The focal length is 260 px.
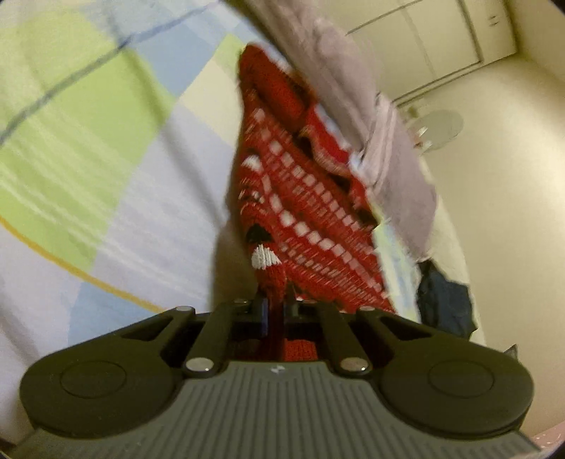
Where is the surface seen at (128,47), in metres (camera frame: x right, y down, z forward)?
(-0.128, -0.155, 0.157)

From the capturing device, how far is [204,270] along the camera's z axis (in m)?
0.154

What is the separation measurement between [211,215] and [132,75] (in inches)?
5.08

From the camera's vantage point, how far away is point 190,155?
7.28 inches

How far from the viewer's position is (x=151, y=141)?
154 millimetres

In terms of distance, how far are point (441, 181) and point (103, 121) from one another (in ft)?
6.090

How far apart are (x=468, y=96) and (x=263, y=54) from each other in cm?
221.7

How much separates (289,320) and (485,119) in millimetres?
2259

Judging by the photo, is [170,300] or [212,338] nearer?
[212,338]

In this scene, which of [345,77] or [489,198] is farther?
[489,198]

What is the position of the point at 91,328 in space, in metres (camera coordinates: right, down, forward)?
(-0.078, 0.041, 0.083)

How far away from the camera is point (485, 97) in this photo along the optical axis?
4.879 feet

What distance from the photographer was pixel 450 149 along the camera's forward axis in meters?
1.556

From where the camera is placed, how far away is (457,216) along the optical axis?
4.473 ft

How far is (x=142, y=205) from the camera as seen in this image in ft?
0.435

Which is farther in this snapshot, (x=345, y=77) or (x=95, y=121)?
(x=345, y=77)

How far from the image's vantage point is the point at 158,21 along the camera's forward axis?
207 mm

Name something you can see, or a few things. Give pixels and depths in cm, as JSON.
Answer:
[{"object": "red knitted garment", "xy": [300, 184], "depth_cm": 31.1}, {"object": "bed sheet", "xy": [88, 141], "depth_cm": 11.1}, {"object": "lilac quilt", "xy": [381, 134], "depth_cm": 83.9}]
